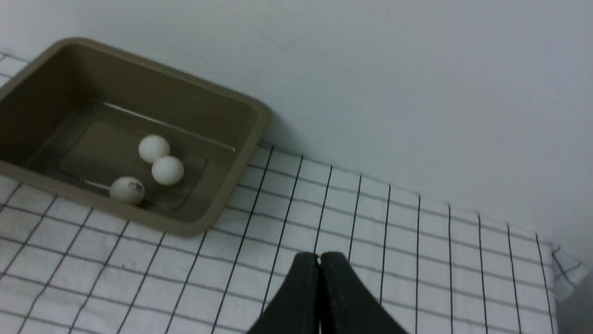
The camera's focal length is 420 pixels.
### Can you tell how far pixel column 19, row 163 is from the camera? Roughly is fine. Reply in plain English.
Pixel column 19, row 163 has a depth from the camera of 53 centimeters.

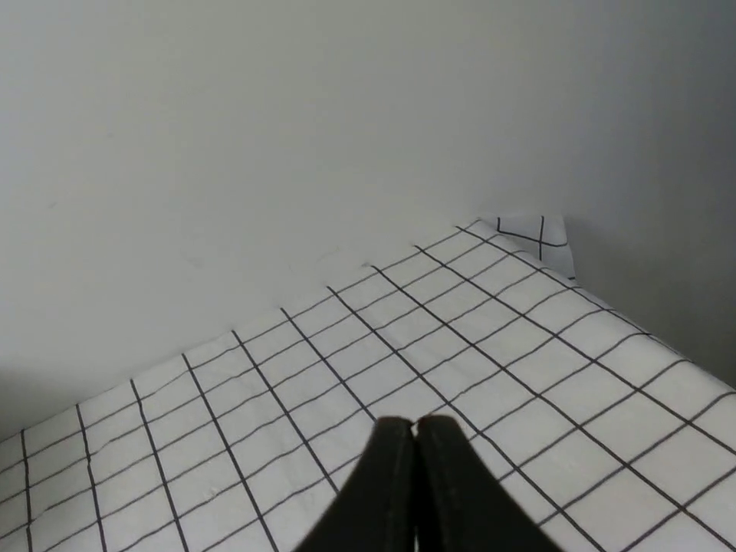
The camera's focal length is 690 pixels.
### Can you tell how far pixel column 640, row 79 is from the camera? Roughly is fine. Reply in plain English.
Pixel column 640, row 79 has a depth from the camera of 70 centimeters.

